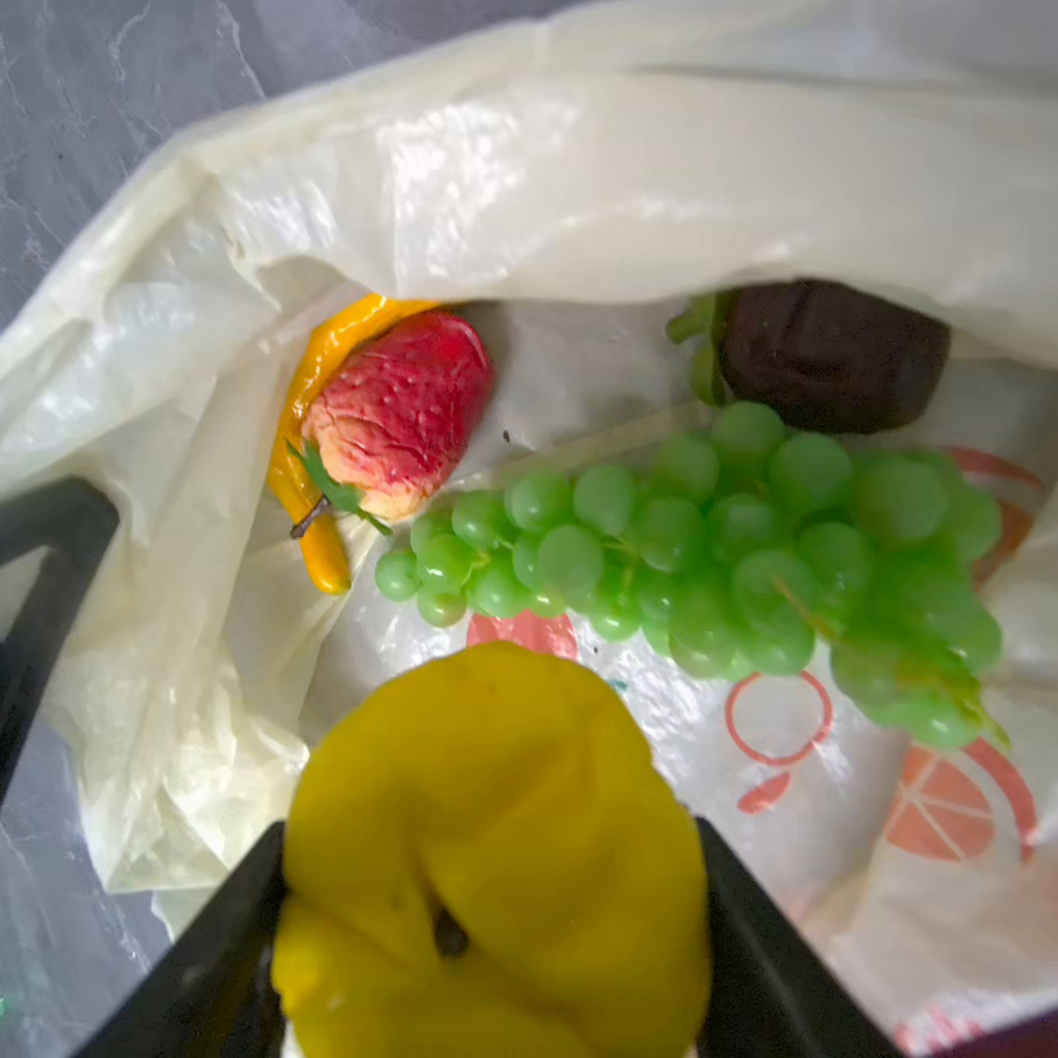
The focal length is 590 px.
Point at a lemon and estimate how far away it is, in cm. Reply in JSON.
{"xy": [477, 733], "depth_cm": 7.6}
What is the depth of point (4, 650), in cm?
13.3
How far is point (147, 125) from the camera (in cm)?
25.6
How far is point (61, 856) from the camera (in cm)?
27.8
